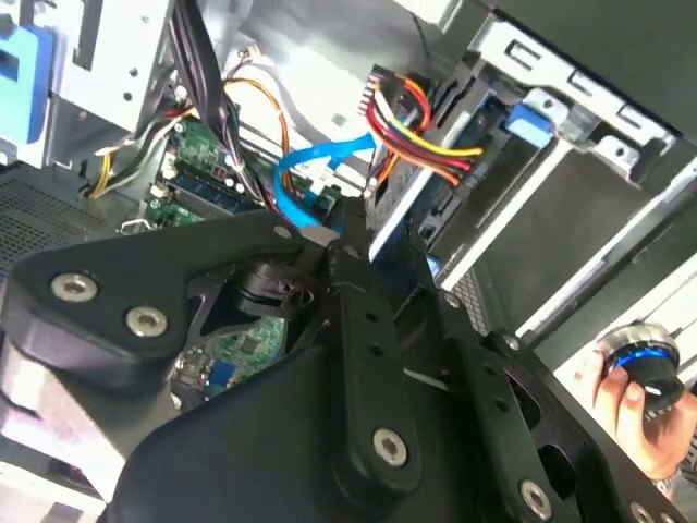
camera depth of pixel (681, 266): 7 in
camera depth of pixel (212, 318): 4 in
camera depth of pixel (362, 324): 3 in
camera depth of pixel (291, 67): 12 in
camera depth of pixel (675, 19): 5 in
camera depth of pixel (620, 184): 8 in
